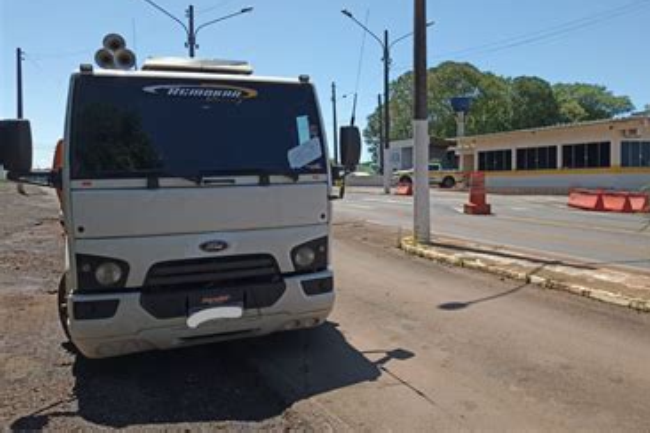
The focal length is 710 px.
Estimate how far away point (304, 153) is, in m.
6.13
